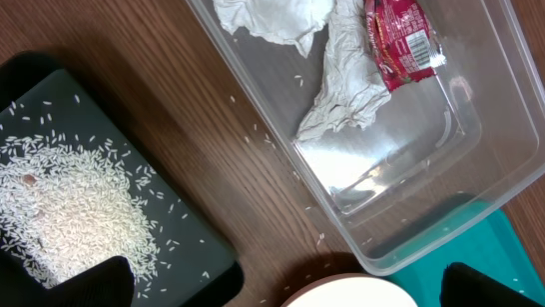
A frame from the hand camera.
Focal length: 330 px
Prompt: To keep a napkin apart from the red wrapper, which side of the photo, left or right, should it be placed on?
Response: Left

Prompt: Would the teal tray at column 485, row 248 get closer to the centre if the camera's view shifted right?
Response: Yes

